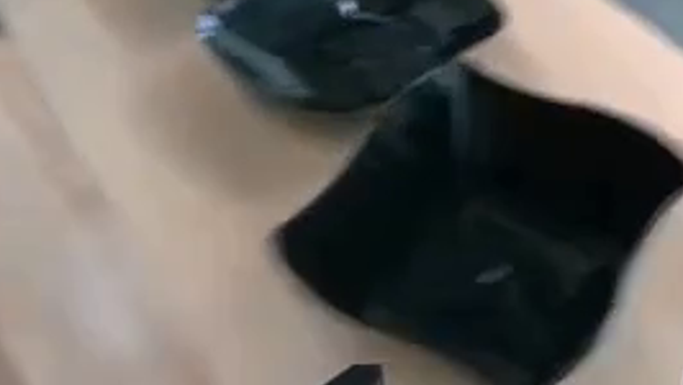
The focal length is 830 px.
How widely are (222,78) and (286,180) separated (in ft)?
0.21

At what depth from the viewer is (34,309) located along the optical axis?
0.48m

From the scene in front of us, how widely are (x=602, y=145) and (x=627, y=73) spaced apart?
2.59 inches

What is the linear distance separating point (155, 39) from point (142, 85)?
2.6 cm

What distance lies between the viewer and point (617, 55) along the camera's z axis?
0.945ft

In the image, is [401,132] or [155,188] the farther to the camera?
[155,188]

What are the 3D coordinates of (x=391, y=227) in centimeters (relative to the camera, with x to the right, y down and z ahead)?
(1.5, 1.0, 23.9)

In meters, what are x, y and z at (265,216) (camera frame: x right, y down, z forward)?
(-0.024, 0.008, 0.281)

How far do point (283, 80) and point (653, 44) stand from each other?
13.1 centimetres

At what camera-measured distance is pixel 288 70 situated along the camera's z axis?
0.30 meters

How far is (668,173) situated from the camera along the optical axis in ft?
0.69

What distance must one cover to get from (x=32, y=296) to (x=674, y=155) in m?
0.38

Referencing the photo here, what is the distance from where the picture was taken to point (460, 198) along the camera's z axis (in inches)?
9.76

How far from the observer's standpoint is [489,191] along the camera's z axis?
24.7 cm

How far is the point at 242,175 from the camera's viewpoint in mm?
295

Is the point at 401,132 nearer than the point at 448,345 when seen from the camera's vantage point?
No

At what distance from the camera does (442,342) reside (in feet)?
0.65

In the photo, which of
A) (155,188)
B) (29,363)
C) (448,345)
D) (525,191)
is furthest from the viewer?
(29,363)

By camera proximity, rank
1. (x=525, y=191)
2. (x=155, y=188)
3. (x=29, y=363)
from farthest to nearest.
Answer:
(x=29, y=363)
(x=155, y=188)
(x=525, y=191)

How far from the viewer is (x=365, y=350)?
0.24m

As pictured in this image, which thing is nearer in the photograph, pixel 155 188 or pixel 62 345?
pixel 155 188

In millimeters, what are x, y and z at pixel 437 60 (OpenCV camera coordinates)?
(33, -44, 282)

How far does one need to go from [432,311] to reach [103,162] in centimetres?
15.5
